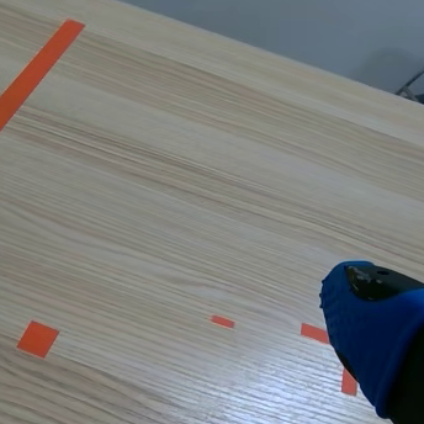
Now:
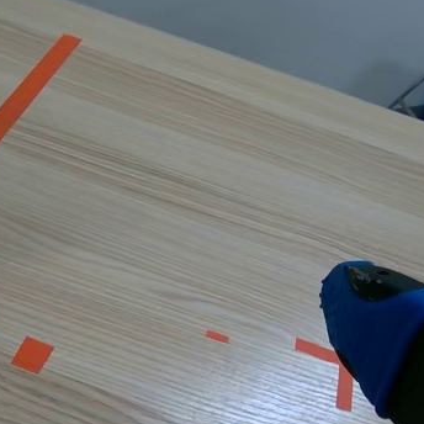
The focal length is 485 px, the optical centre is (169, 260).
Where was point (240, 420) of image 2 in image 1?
[247, 404]
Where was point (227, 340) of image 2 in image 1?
[233, 325]
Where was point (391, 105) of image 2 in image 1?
[397, 92]
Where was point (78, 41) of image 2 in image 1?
[81, 26]
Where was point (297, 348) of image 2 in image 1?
[303, 333]
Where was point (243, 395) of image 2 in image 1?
[249, 379]
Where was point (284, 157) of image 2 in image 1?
[289, 142]
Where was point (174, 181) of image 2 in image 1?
[179, 167]
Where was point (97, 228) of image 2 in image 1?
[102, 213]
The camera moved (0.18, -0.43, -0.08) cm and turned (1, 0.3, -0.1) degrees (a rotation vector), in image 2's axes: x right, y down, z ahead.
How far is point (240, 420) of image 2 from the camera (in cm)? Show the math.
In image 1: (247, 404)
Lens distortion: small
Without the rotation = (247, 404) rotated by (-1, -0.3, 0.1) degrees = (245, 413)
Parallax in y = 413 − 420 = -7 px, too small to triangulate
Depth by eye ≈ 29.6 cm
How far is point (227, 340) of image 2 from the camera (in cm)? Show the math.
In image 1: (233, 325)
Lens distortion: small
Without the rotation = (233, 325) rotated by (-1, -0.3, 0.1) degrees = (230, 334)
Parallax in y = 334 − 340 = -6 px, too small to triangulate
Depth by eye ≈ 32.5 cm
